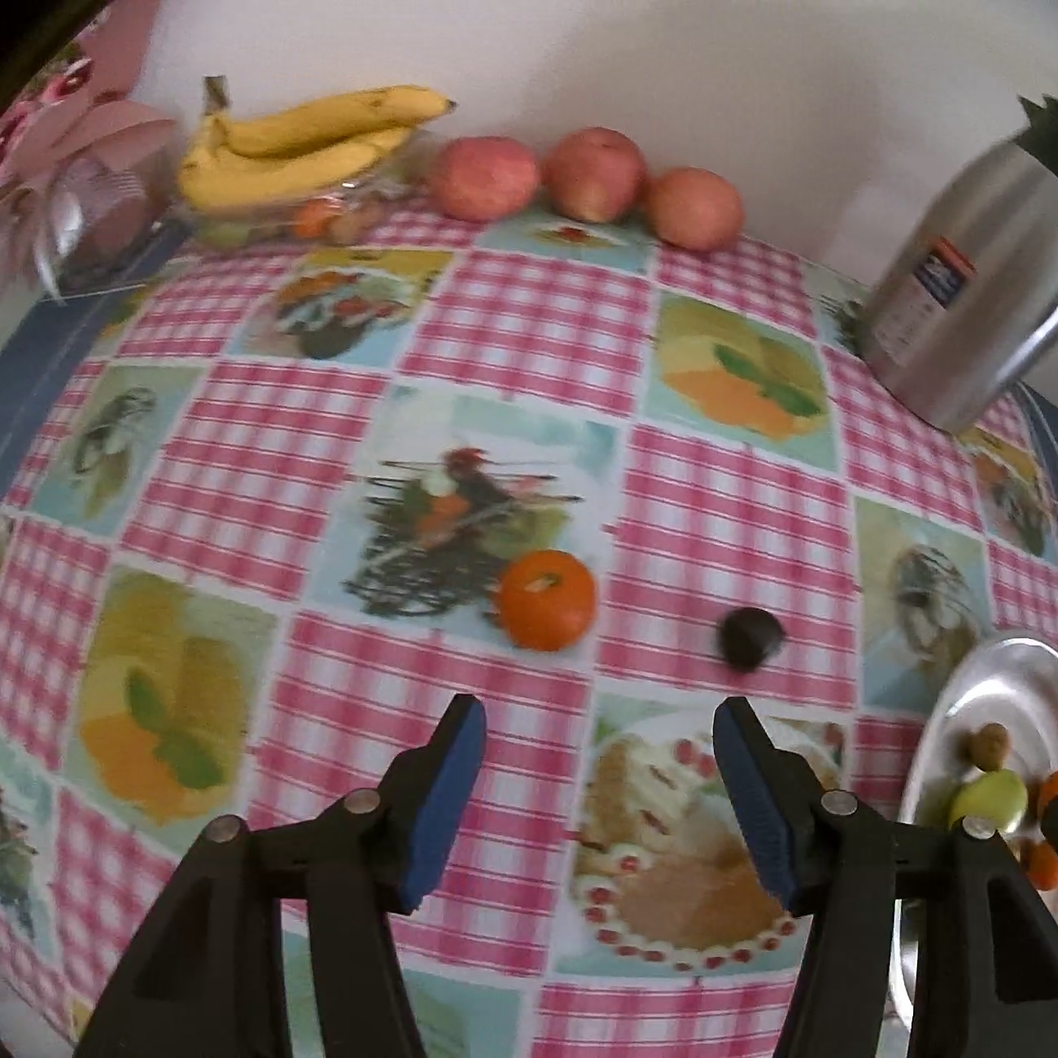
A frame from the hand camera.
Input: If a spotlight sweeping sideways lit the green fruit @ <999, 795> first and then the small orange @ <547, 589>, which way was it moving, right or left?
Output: left
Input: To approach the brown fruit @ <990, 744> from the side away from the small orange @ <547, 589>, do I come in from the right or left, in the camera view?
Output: right
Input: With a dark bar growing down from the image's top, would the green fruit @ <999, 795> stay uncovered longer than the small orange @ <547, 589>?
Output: yes
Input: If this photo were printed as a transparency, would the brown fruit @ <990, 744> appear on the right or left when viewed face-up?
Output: right
